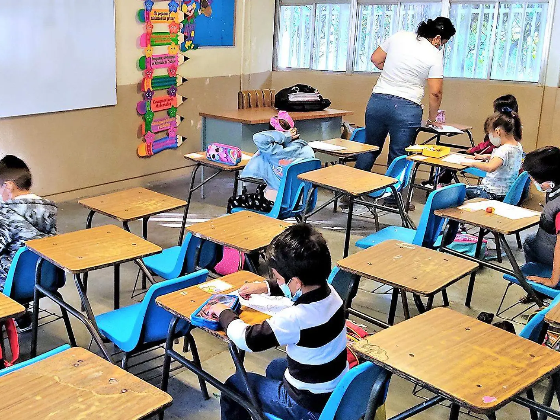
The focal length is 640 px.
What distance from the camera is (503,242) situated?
3.36 meters

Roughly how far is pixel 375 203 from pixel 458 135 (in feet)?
7.25

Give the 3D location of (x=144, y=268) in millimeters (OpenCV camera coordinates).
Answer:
(-675, 290, 3198)

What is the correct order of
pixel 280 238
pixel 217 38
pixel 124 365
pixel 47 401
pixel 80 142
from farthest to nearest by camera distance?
pixel 217 38
pixel 80 142
pixel 124 365
pixel 280 238
pixel 47 401

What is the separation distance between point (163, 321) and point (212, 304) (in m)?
0.47

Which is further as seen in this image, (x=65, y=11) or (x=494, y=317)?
(x=65, y=11)

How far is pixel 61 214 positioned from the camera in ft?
17.4

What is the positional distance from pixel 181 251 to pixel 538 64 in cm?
487

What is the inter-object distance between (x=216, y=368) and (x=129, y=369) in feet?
1.31

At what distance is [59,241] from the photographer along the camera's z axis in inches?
110

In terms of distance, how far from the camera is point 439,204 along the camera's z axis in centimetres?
347

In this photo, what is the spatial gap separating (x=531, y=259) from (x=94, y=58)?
13.5ft

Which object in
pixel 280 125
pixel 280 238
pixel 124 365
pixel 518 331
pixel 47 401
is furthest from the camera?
pixel 280 125

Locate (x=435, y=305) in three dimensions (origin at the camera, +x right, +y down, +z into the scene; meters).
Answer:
(0.92, 0.56, 3.77)

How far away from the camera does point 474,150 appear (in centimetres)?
538

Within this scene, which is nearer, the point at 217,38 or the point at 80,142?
the point at 80,142

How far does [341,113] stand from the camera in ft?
22.2

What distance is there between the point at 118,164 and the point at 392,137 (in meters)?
2.67

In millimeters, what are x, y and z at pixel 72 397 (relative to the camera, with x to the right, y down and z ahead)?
(-519, 469, 1601)

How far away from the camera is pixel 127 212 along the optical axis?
3.41 m

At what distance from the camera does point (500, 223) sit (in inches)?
129

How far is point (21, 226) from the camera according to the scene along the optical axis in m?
2.98

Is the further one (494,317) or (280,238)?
(494,317)
